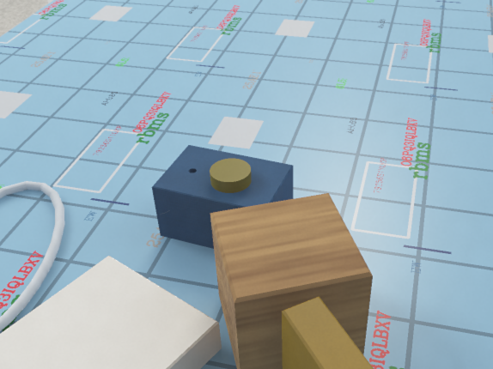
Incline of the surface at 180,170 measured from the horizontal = 0 degrees
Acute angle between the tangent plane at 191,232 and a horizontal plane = 90 degrees
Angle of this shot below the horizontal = 36 degrees
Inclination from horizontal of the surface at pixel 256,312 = 90 degrees
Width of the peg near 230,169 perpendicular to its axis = 2.1cm
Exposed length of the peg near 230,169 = 0.7cm
